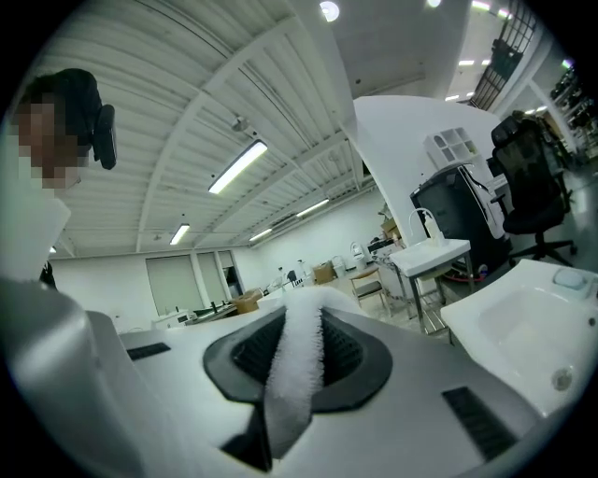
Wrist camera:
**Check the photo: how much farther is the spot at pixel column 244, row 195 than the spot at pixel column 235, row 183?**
Around 0.54 m deeper.

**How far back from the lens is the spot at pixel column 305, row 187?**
I'd estimate 3.80 m.

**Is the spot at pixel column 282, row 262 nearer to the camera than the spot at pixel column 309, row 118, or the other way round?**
Should be the spot at pixel column 309, row 118.

